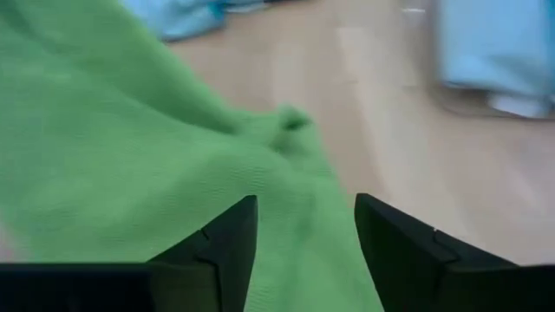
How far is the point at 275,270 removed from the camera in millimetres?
159

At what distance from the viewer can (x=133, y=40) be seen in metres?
0.196

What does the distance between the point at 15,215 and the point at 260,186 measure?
0.471 feet

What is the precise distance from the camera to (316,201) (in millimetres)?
185

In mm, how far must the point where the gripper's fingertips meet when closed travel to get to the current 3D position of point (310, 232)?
73

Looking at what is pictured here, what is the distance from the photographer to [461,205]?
19.4 centimetres

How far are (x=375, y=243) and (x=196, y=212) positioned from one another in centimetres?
11.4

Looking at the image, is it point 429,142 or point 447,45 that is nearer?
point 429,142

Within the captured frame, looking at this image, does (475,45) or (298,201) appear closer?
(298,201)

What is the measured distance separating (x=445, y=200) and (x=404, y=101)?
0.319 ft

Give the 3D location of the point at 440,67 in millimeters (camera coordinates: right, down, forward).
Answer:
(147, -82, 253)

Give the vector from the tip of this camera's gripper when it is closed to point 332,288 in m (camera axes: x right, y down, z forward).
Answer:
(0.020, 0.056, 0.050)

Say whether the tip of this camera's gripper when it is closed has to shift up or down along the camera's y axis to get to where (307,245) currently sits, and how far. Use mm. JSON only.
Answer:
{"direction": "down", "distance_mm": 36}

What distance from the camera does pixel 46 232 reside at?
0.524 ft

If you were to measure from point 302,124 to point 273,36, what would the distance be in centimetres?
13.4

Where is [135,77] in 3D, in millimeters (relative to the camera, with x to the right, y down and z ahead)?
(-101, -56, 197)

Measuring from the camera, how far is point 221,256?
0.061 meters

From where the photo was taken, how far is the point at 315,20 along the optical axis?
0.325 meters

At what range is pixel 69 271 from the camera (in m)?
0.034

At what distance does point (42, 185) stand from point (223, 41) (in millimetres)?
210

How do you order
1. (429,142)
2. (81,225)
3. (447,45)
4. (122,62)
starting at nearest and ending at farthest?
1. (81,225)
2. (122,62)
3. (429,142)
4. (447,45)

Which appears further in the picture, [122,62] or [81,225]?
[122,62]

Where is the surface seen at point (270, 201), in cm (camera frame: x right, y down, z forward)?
(-0.5, 2.8, 17.5)

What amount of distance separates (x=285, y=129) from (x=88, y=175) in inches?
5.30

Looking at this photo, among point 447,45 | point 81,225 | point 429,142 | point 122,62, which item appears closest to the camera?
point 81,225

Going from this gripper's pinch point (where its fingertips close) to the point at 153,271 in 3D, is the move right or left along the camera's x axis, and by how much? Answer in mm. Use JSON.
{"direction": "left", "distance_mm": 26}

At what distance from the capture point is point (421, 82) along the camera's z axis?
26.5 centimetres
